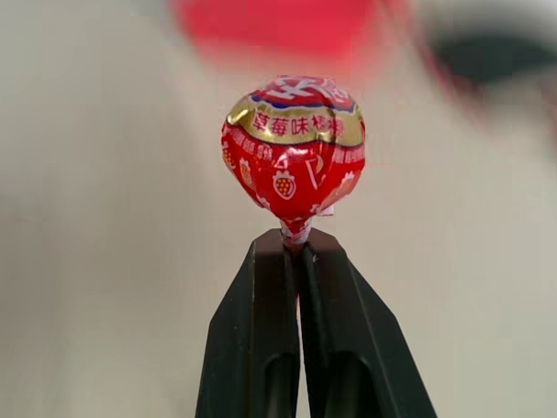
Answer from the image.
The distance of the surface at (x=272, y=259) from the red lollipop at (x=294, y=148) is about 2.4 cm.
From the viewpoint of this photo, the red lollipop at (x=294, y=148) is 7.0 cm away.
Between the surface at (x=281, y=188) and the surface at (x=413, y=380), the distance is 4.0 cm.
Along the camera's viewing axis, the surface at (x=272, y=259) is 7.7 cm out.
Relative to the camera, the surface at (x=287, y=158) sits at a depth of 7.0 cm.
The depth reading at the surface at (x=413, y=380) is 5.8 cm.
